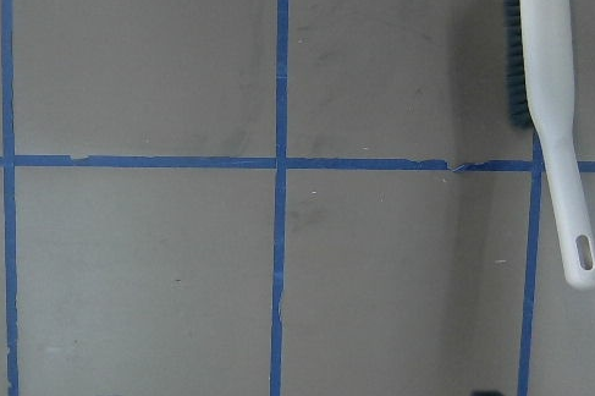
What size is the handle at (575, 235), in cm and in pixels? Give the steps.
Actual size ≈ 12.3 cm
Opposite edges: (558, 139), (585, 289)
Size in pixels = √((585 - 558)² + (289 - 139)²) = 152 px
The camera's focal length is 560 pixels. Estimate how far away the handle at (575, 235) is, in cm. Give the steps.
Distance = focal length × actual size / size in pixels = 560 × 12.3 / 152 = 45.3 cm
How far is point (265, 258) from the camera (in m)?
0.526
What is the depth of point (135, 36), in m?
0.502
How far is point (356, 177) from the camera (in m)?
0.522
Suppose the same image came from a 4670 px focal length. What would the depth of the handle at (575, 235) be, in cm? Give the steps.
Distance = focal length × actual size / size in pixels = 4670 × 12.3 / 152 = 377.9 cm
